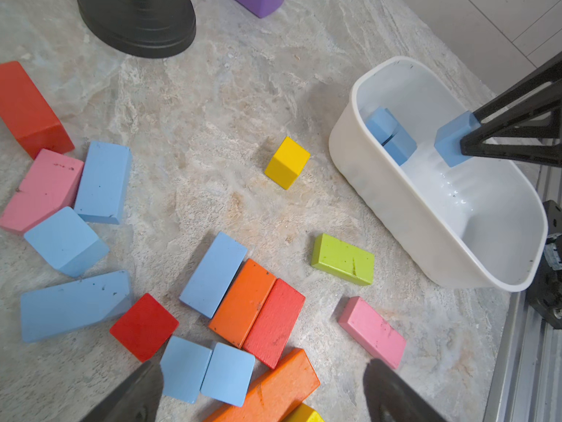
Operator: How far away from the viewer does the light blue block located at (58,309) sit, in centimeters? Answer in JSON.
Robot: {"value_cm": 15.2}
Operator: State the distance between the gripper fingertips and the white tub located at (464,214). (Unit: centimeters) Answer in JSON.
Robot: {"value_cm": 35.8}
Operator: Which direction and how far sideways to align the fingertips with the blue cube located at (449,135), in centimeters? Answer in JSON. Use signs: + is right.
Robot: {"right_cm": 18.0}
